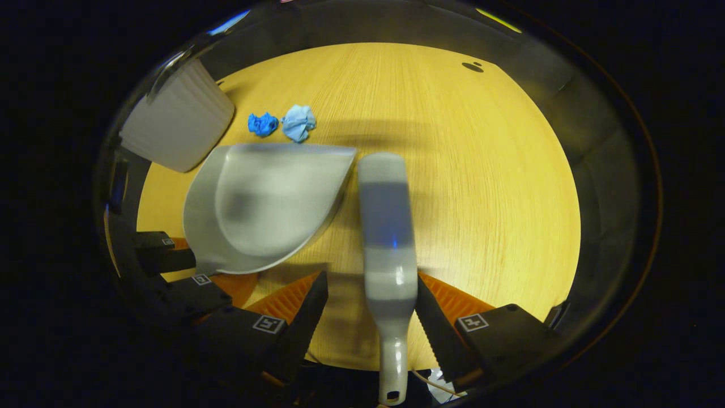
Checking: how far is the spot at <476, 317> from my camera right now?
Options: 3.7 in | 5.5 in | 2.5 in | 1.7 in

2.5 in

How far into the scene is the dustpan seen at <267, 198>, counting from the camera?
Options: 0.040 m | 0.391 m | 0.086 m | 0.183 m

0.183 m

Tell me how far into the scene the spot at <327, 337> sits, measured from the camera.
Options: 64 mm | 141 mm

141 mm

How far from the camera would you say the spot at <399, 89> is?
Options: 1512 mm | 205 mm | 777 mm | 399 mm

205 mm

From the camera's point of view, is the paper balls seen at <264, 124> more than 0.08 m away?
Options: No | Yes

Yes

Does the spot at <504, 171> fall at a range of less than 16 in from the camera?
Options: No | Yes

Yes

